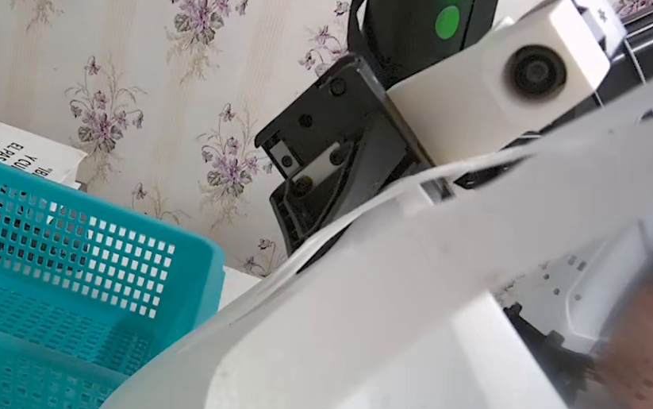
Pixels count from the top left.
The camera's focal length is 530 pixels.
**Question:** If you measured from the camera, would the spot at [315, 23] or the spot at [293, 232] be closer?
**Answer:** The spot at [293, 232]

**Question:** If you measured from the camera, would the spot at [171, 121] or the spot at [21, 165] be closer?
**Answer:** The spot at [21, 165]

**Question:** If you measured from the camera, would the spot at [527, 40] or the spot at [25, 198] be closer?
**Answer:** The spot at [527, 40]

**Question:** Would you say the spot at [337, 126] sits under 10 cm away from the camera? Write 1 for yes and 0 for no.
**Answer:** 0

